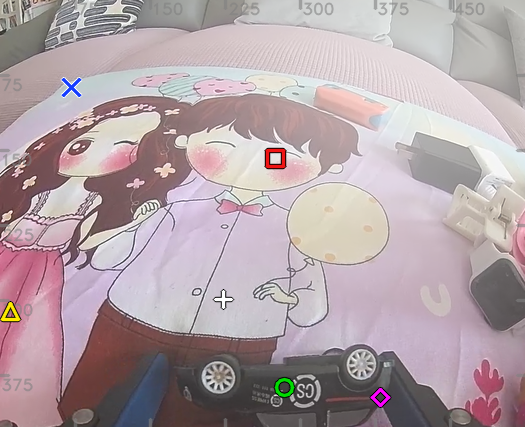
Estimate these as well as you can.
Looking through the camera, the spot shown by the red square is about 206 millimetres away.
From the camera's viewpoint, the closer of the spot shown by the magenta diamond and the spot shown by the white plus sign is the spot shown by the magenta diamond.
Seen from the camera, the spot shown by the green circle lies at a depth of 81 millimetres.
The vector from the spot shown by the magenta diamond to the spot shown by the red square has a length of 161 millimetres.
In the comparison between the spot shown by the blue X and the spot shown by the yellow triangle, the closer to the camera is the spot shown by the yellow triangle.
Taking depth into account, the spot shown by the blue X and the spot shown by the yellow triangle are 351 millimetres apart.
